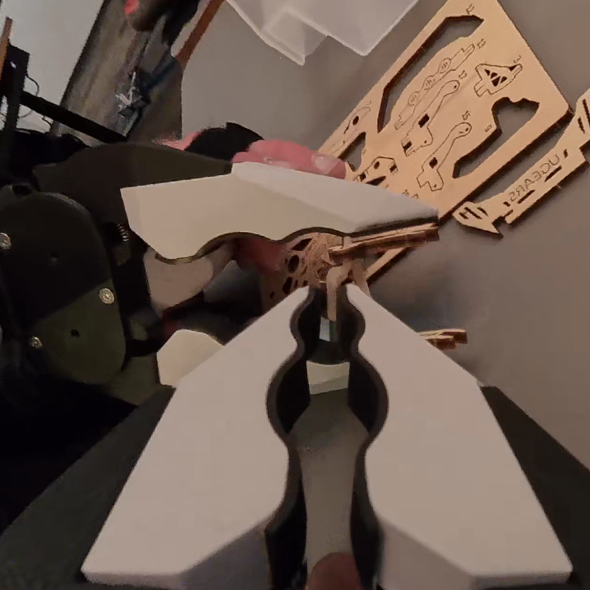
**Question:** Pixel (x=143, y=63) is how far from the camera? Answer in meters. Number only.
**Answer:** 3.574

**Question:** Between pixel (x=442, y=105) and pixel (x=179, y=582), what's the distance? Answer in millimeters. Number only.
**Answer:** 196

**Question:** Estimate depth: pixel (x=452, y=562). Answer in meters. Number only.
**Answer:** 0.060

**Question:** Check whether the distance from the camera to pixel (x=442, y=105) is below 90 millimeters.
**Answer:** nope

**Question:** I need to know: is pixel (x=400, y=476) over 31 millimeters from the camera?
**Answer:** yep

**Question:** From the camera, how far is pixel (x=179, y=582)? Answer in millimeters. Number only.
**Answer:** 61

